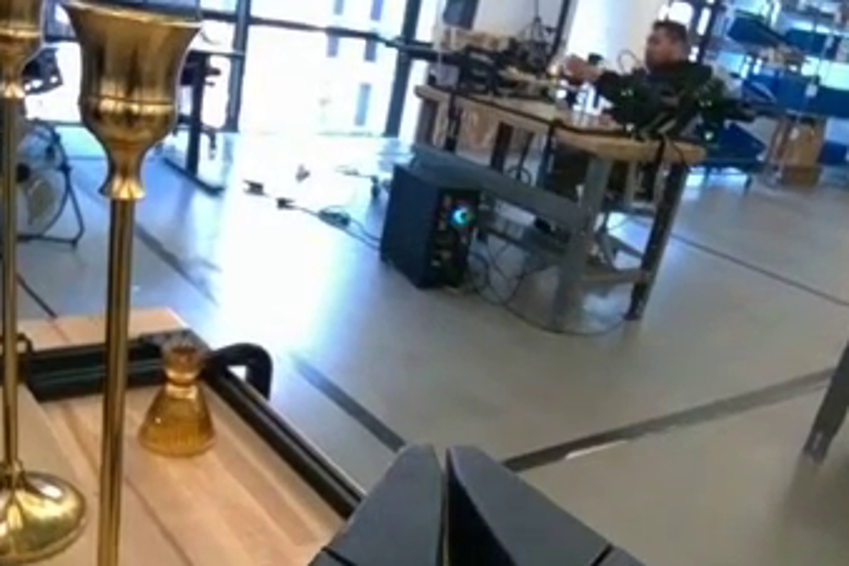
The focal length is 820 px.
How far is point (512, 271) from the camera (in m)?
3.806
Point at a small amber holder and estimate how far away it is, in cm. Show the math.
Location: (176, 427)
Edge pixels: (177, 344), (177, 457)
Apparent size = 457 - 344 = 113 px
Real size ≈ 10.0 cm
Distance from the camera = focal length * real size / apparent size = 820 * 10.0 / 113 = 72.6 cm
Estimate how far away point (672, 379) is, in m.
3.279
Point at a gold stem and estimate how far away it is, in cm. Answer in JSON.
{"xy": [121, 231], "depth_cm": 21.4}
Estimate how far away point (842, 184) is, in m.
5.297
